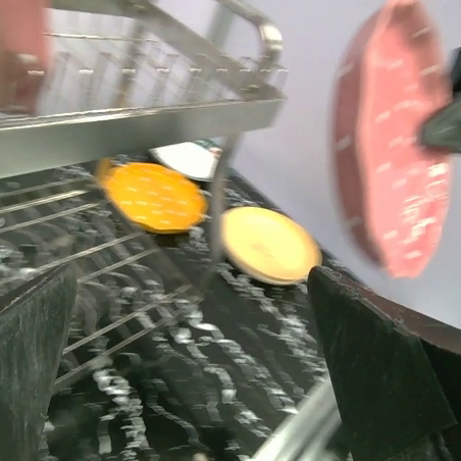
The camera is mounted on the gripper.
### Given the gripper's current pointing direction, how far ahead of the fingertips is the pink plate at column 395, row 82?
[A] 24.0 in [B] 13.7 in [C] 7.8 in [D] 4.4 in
[C]

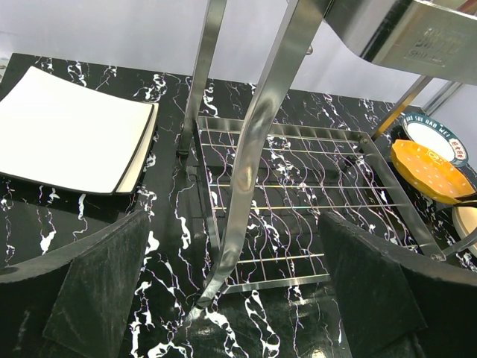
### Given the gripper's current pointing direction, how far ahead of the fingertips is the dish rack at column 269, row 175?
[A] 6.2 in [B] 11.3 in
[B]

